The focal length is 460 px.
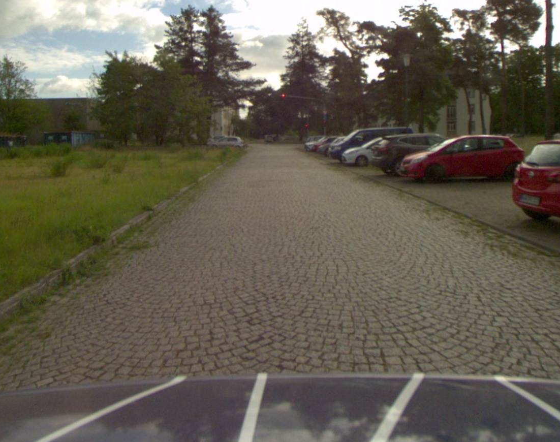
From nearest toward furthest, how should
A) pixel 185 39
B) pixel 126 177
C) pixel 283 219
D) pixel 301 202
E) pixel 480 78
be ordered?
pixel 283 219 → pixel 301 202 → pixel 126 177 → pixel 185 39 → pixel 480 78

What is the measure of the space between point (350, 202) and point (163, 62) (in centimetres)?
3885

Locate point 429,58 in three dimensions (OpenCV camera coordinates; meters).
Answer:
(18.83, -20.39, 56.21)

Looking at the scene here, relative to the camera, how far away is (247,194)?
42.5 feet

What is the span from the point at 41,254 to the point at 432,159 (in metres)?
11.8

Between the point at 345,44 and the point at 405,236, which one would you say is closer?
the point at 405,236

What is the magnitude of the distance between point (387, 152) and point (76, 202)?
11020 millimetres

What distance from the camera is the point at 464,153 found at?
15845 millimetres

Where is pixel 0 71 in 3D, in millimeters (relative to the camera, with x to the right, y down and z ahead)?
(-42094, -22327, 65417)

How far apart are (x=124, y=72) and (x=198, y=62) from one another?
1961 centimetres

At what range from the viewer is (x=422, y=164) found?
14548 mm

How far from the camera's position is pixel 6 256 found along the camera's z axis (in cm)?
582

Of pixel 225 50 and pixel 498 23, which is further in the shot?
pixel 225 50

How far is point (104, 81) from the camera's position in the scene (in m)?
43.9

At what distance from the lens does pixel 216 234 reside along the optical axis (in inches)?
309

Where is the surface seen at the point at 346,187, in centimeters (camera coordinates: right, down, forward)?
(213, -111, 1488)

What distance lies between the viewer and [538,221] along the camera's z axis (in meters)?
7.52

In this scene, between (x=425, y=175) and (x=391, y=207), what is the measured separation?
4.57 metres

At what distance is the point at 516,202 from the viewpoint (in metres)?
8.08

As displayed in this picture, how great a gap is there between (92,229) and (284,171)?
1445cm

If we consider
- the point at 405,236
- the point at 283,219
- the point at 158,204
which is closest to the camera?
the point at 405,236

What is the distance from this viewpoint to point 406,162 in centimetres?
1518

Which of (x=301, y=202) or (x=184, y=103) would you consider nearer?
(x=301, y=202)
